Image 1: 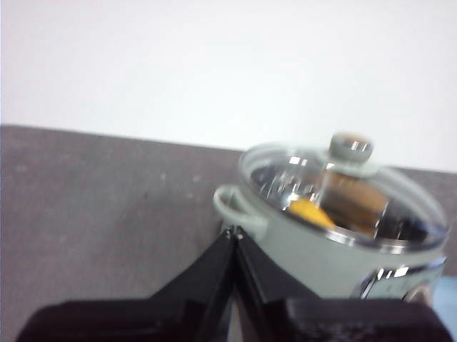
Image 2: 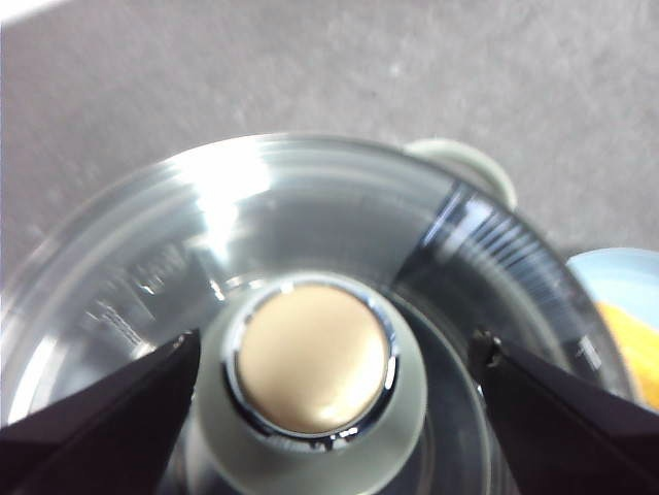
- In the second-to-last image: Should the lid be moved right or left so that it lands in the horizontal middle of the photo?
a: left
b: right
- a
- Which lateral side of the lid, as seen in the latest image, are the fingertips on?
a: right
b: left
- a
